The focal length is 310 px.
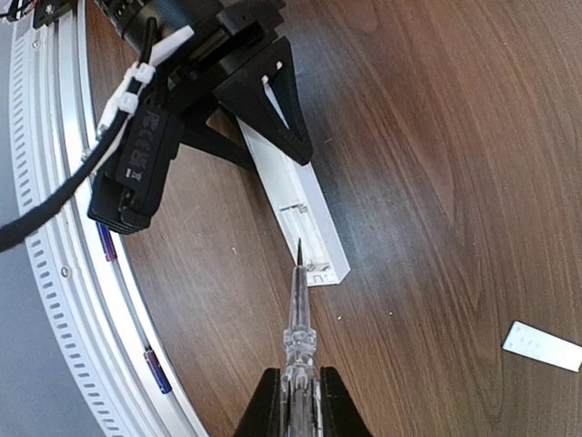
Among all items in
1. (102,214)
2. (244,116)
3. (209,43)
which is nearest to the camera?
(102,214)

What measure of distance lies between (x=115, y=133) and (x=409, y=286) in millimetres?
228

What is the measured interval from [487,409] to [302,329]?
0.933 ft

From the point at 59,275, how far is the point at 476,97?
0.430 m

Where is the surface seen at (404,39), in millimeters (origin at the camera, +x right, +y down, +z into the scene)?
(98, -160, 236)

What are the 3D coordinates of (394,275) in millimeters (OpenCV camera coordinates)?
(79, 47, 235)

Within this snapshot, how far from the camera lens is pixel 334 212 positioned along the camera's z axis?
9.31 inches

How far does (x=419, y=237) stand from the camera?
235 millimetres

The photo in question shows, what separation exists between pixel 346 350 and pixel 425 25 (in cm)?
30.1

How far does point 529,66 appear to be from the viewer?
0.233m

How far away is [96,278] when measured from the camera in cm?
24.0

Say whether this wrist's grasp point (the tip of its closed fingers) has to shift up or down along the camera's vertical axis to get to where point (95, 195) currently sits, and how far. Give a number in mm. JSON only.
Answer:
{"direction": "up", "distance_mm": 63}

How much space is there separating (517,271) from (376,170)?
6.61 inches

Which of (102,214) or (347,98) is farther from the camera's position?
(347,98)

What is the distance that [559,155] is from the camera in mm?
232

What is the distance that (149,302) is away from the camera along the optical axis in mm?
240

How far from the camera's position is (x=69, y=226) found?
0.786 feet

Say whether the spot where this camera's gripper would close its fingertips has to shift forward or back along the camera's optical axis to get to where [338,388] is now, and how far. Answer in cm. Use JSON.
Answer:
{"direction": "back", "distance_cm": 1.8}

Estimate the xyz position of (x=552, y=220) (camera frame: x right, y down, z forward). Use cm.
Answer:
(25.5, 0.4, 23.2)

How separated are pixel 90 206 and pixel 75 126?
0.214m

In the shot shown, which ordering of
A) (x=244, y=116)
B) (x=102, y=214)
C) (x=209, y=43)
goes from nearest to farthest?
(x=102, y=214) → (x=209, y=43) → (x=244, y=116)

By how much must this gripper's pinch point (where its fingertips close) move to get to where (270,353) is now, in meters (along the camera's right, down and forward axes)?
(-0.022, 0.058, 0.145)

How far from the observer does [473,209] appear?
0.768 ft

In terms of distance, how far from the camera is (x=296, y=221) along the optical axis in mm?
201

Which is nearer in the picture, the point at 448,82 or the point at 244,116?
the point at 244,116

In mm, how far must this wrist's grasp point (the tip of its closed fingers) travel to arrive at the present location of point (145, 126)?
110
